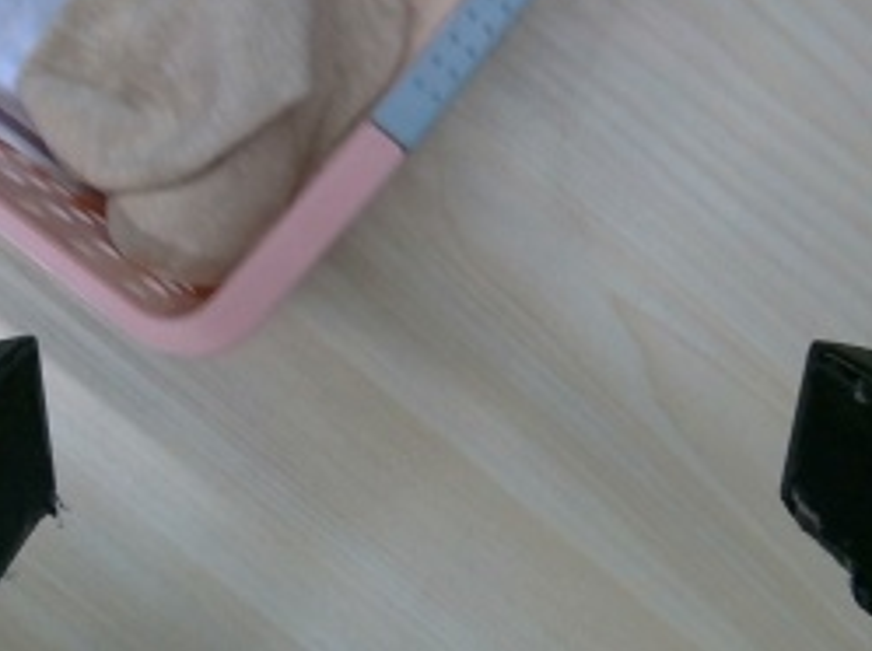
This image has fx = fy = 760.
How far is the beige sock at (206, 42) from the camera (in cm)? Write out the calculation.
Real size ≈ 7.3 cm
Opposite edges: (43, 42), (309, 42)
Apparent size = 309 − 43 = 266 px
Depth = focal length × real size / apparent size = 760 × 7.3 / 266 = 20.9 cm
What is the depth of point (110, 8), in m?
0.207
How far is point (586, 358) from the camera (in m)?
0.243
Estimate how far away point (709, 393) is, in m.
0.244
